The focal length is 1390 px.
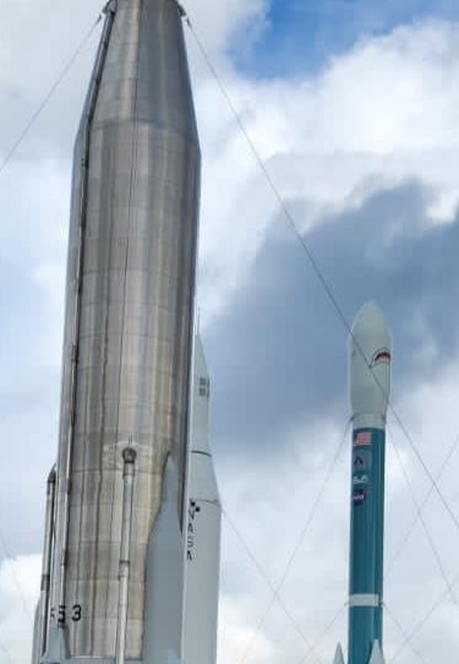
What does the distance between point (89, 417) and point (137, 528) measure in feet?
8.03

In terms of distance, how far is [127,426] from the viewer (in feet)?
89.4

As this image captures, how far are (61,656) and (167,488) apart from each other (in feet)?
12.6

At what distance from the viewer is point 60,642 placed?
26396 mm

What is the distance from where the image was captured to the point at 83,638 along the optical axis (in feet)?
86.4

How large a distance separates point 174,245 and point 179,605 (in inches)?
287

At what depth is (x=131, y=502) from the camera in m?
26.8

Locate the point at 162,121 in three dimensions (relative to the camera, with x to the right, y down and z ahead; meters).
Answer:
(-1.38, -4.23, 29.06)

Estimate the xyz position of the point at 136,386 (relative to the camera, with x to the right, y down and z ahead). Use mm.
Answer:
(-1834, 1081, 27476)

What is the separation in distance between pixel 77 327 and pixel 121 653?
263 inches

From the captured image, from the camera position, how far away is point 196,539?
41672mm

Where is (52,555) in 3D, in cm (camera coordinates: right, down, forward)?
(-357, 448, 2768)

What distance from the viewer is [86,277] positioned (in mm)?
28424

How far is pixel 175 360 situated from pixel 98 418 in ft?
6.62

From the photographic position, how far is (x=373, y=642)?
47.5m

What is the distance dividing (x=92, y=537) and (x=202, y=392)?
1653cm

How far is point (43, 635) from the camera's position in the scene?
2798 centimetres

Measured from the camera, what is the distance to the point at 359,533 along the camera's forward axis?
49241 mm
